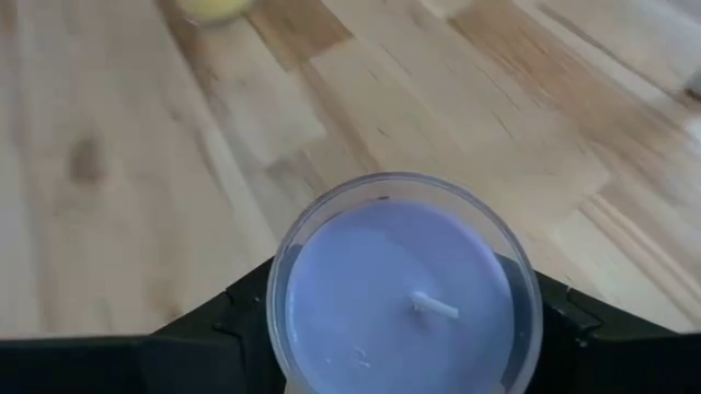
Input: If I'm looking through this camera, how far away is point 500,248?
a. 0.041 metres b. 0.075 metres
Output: b. 0.075 metres
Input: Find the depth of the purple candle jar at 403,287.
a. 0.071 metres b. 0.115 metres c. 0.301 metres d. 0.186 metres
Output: a. 0.071 metres
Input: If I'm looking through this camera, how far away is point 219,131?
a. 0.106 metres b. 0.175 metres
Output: b. 0.175 metres
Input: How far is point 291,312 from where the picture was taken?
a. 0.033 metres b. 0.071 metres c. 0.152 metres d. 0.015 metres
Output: b. 0.071 metres
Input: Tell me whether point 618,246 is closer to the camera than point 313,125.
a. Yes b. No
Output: a. Yes
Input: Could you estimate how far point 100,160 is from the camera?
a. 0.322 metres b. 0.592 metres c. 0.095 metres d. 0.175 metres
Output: d. 0.175 metres
